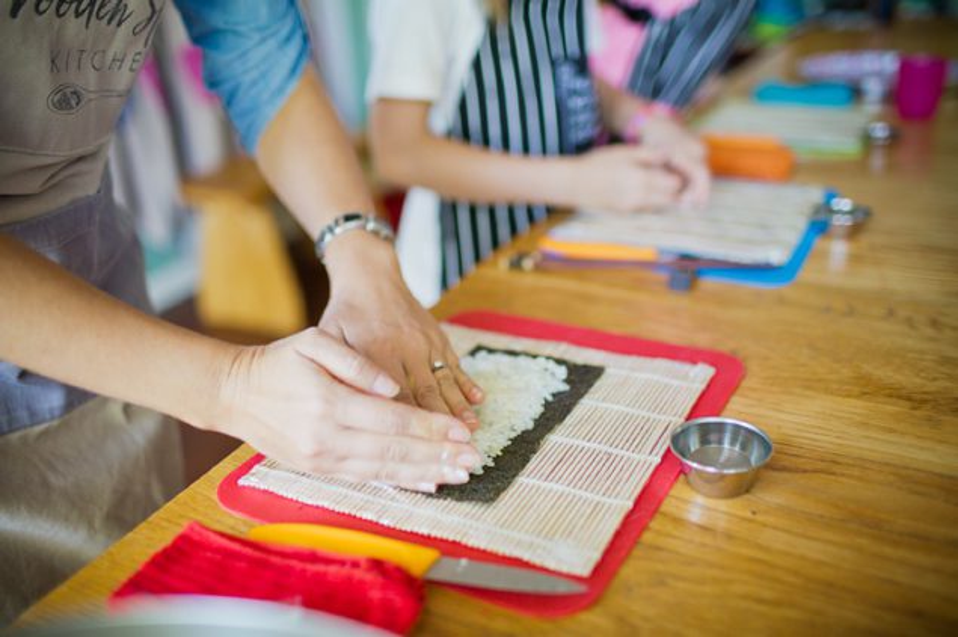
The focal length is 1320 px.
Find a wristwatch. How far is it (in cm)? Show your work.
Pixel: (349, 225)
Edges: (317, 237), (388, 224)
Apparent span = √((388 − 317)² + (237 − 224)²) = 72 px
Real span ≈ 5.8 cm
Distance from the camera = focal length × real span / apparent span = 1320 × 5.8 / 72 = 106.3 cm
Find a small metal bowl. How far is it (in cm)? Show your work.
Pixel: (720, 455)
Edges: (670, 446), (767, 461)
Apparent span = √((767 − 670)² + (461 − 446)²) = 98 px
Real span ≈ 6.5 cm
Distance from the camera = focal length × real span / apparent span = 1320 × 6.5 / 98 = 87.6 cm
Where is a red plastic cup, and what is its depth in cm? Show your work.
Pixel: (919, 86)
Edges: (910, 118), (928, 56)
Apparent span = √((928 − 910)² + (118 − 56)²) = 65 px
Real span ≈ 8.1 cm
Distance from the camera = focal length × real span / apparent span = 1320 × 8.1 / 65 = 164.5 cm
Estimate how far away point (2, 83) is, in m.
0.879
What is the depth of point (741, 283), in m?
1.143
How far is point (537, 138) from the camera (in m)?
1.471
